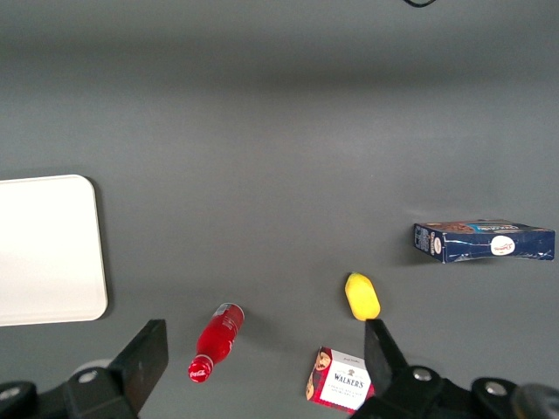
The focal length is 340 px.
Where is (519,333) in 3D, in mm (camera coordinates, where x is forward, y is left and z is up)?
(598, -423, -221)

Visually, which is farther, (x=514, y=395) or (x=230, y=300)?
(x=230, y=300)

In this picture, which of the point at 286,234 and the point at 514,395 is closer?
the point at 514,395

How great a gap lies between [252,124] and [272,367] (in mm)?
444

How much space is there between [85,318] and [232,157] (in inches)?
15.92

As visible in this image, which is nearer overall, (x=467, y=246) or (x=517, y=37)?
(x=467, y=246)

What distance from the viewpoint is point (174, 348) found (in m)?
0.622

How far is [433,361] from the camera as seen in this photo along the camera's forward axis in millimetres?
607

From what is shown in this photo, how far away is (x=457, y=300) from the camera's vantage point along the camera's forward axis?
1.961ft

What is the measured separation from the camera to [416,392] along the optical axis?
8.7 centimetres

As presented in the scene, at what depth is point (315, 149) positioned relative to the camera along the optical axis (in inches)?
23.17

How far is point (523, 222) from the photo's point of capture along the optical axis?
58.5 cm

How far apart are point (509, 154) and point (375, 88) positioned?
0.260 m

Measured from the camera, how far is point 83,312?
61.9 cm

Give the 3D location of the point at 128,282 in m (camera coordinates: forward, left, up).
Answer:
(0.616, 0.285, -0.134)

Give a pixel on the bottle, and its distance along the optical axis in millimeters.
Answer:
(215, 341), 489 millimeters

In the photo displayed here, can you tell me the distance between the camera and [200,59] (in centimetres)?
58.5

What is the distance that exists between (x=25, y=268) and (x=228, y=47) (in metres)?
0.548
